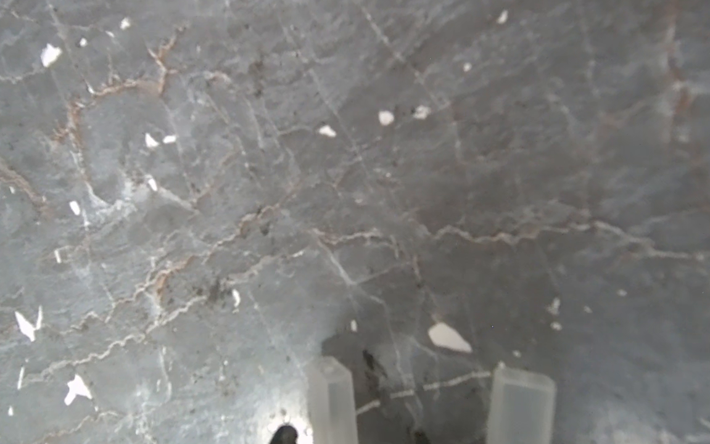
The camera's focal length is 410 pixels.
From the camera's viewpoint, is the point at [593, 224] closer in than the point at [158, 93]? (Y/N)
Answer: Y
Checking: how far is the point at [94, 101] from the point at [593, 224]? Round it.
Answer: 5 in
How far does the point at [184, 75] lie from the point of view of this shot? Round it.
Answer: 4 in
